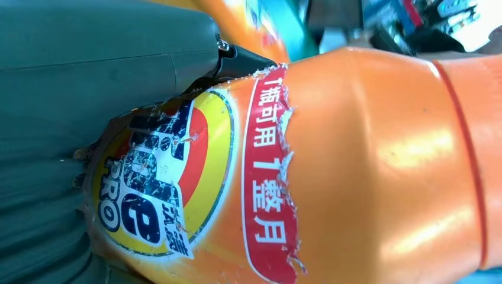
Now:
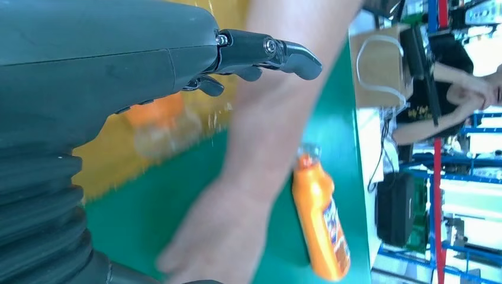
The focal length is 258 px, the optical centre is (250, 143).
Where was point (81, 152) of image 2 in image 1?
hidden
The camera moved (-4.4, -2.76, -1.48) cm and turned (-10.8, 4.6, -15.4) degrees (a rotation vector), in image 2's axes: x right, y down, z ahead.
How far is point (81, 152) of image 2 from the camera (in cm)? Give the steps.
Match in image 1: hidden, so can't triangulate
Depth by eye ≈ 22.2 cm
